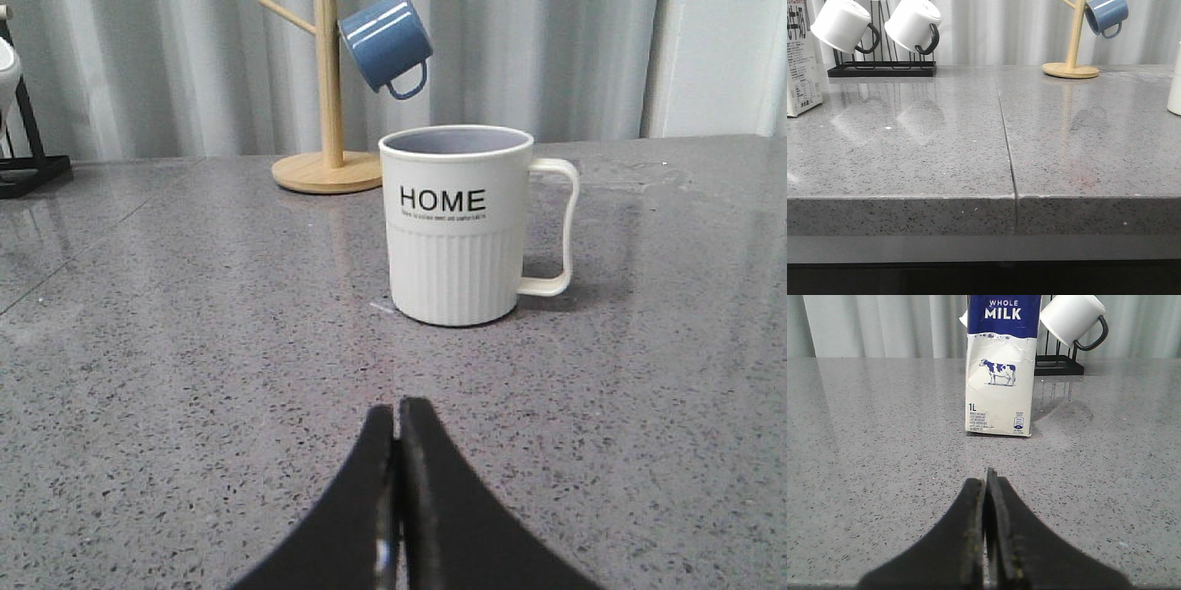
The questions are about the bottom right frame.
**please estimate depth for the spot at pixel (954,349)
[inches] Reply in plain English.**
Seen from the camera, the spot at pixel (954,349) lies at a depth of 30.2 in.

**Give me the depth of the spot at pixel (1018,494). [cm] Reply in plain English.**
Along the camera's viewing axis, the spot at pixel (1018,494) is 25.5 cm out.

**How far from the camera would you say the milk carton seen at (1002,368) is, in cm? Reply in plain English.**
The z-distance from the camera to the milk carton seen at (1002,368) is 31.6 cm.

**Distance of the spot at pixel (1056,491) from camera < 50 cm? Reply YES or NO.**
YES.

